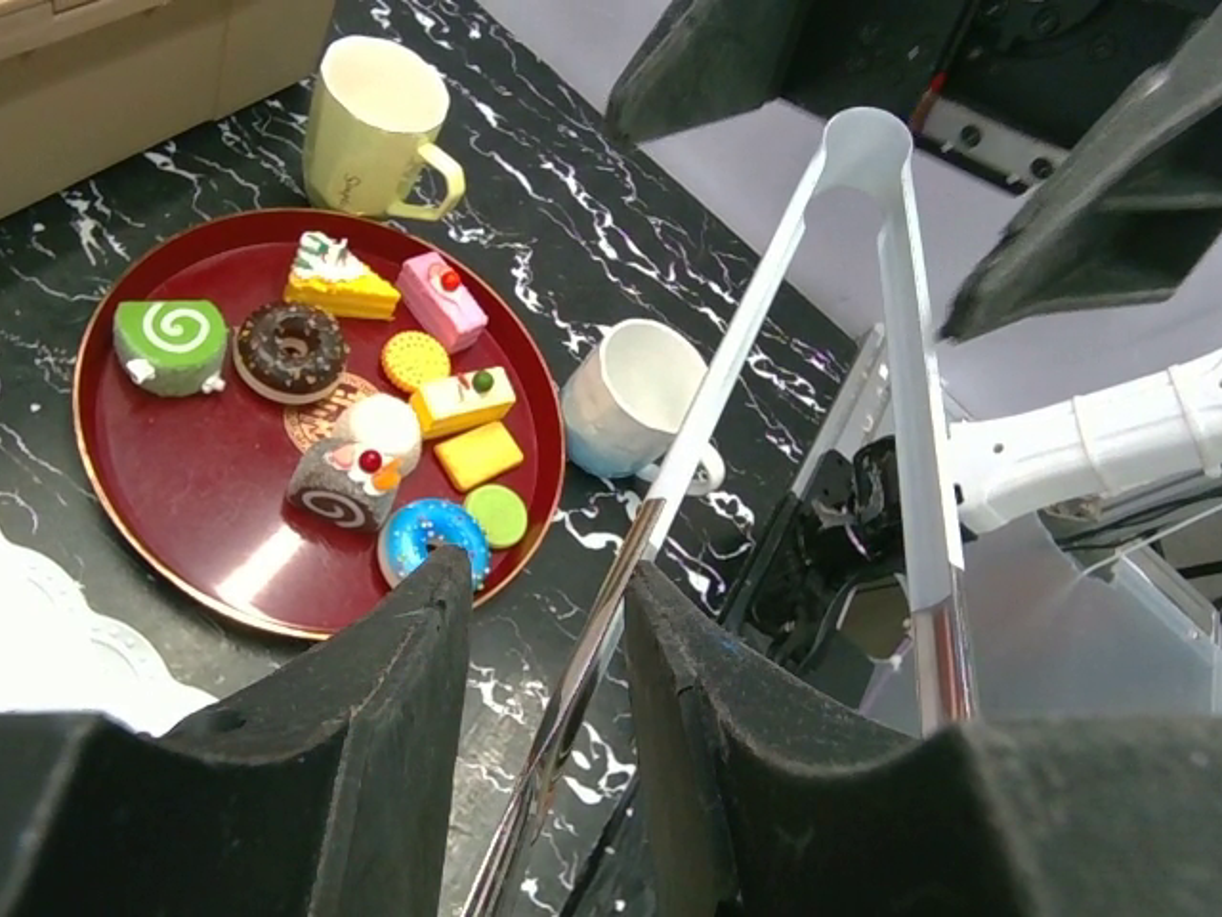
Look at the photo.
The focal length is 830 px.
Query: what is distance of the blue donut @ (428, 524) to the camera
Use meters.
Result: 0.500 meters
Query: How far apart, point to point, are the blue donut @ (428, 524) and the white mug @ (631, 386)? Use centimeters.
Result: 17.8 centimeters
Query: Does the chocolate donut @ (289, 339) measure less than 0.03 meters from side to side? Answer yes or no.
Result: No
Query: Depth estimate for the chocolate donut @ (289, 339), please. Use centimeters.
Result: 52.5 centimeters
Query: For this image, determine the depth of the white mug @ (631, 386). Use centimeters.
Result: 58.2 centimeters
